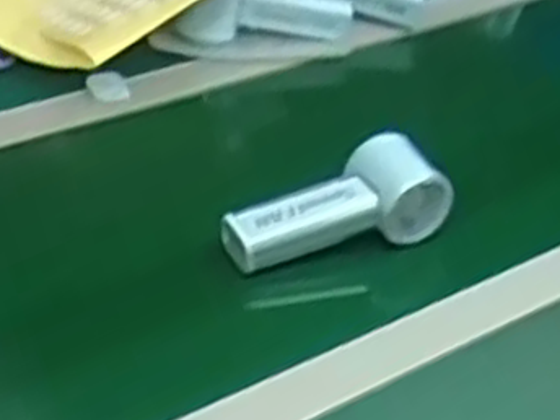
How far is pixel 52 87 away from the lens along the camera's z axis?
0.956m

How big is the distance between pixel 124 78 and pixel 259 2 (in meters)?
0.157

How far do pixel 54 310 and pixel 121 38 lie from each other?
0.740 feet

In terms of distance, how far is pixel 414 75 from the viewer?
1.129m

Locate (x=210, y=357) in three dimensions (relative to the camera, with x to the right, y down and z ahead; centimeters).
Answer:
(-4.7, 10.1, 77.5)

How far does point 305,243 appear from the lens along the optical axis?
0.749 m

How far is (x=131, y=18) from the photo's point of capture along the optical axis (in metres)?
0.915

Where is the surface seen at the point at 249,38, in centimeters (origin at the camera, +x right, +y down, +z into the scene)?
(-2.7, -15.4, 103.2)

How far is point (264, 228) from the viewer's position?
74.5 cm

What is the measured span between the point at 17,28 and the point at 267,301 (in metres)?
0.359

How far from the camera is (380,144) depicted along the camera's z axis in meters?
0.801

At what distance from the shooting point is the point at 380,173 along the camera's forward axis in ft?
2.563

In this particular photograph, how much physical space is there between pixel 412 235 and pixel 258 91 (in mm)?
394

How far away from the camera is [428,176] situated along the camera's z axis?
2.530 ft

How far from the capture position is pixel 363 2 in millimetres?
1081

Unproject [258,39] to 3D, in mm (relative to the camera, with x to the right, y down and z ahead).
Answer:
(-20, -154, 1038)
